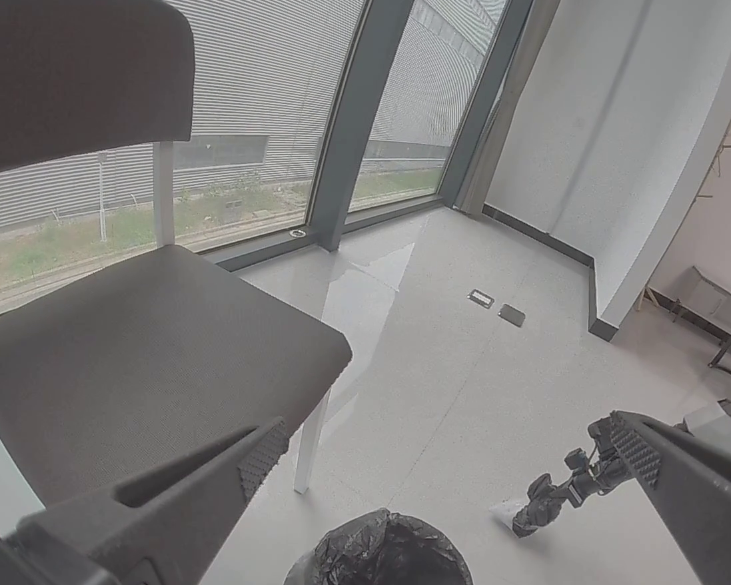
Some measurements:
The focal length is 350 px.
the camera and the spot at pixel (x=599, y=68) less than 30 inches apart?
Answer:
no
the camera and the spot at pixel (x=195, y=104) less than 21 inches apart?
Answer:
no
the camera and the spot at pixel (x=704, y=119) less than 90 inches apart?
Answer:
yes
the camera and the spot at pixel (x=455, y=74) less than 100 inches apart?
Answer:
yes
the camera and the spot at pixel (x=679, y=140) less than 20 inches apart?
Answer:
no
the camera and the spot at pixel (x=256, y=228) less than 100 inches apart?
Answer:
yes
